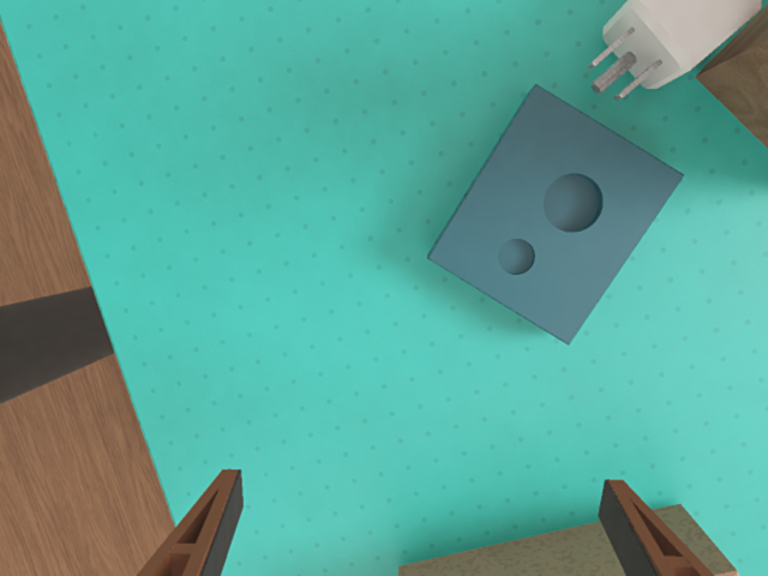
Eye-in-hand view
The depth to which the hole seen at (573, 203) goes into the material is 0.6 centimeters.
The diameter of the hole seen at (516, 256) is 1.2 centimeters.
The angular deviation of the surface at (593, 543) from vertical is 0°.
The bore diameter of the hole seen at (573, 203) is 1.9 centimeters.
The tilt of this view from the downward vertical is 9°.
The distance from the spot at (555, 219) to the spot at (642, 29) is 6.1 centimeters.
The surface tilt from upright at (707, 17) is 90°.
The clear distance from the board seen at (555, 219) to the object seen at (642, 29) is 0.8 centimeters.
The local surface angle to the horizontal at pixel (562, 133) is 0°.
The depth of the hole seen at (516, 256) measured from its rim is 0.3 centimeters.
